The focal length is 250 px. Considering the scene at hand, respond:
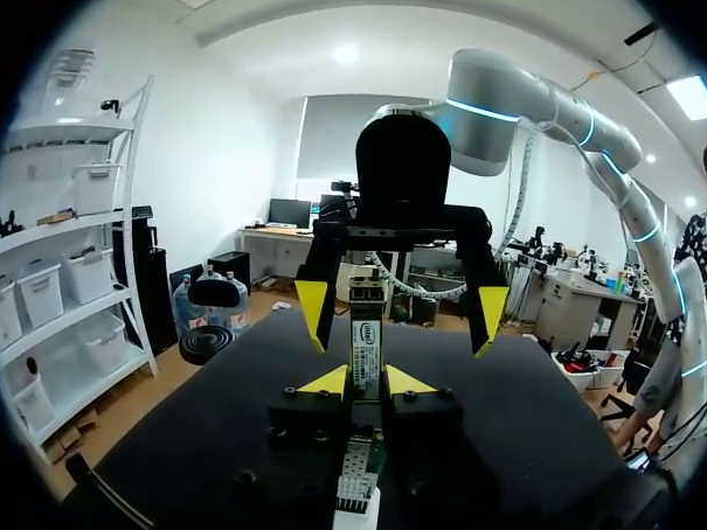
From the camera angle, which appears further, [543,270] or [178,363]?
[543,270]

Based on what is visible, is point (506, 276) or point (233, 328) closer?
point (233, 328)

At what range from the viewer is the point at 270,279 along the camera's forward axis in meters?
3.194

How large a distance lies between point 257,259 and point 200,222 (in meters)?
1.100

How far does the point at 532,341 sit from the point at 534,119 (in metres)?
0.526

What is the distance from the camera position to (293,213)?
122.69 inches

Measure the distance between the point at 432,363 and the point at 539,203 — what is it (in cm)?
306.4

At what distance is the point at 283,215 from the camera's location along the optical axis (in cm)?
314.9

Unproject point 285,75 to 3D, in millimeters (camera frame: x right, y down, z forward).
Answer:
(-906, -2460, 2391)

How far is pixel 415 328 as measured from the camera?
556 millimetres

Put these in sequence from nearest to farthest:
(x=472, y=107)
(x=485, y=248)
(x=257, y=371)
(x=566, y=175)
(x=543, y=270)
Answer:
(x=485, y=248), (x=472, y=107), (x=257, y=371), (x=543, y=270), (x=566, y=175)

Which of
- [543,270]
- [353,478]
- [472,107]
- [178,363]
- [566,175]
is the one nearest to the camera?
[353,478]

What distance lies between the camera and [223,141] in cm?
208.6

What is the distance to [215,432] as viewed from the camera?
8.39 inches

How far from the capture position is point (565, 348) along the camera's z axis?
127.1 cm

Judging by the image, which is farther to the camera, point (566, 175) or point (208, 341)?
point (566, 175)

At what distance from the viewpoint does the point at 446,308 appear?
2.779 metres

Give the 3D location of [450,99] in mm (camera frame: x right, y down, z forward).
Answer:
(118, -210, 240)

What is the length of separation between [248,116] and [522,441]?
3237 millimetres

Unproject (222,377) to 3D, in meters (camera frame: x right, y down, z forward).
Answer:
(-0.208, 0.174, 0.317)

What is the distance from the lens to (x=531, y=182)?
2.350 m

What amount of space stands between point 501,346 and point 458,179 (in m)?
2.631

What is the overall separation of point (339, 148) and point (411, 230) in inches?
121.71
